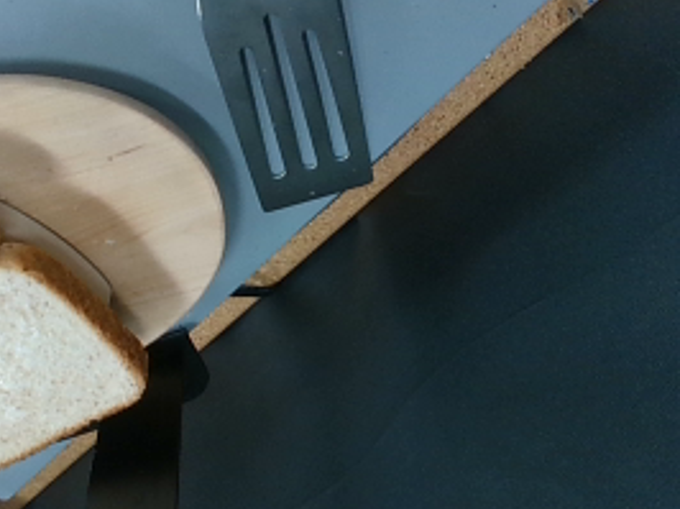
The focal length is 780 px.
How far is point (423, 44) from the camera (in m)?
0.256
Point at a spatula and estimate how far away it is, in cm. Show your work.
Location: (274, 31)
Opposite edges: (226, 93), (352, 68)
Size in pixels = sqrt((352 - 226)^2 + (93 - 68)^2) = 128 px
Actual size: about 4.2 cm
Depth = focal length * actual size / size in pixels = 780 * 4.2 / 128 = 25.6 cm
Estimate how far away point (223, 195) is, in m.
0.282
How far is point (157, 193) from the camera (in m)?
0.259
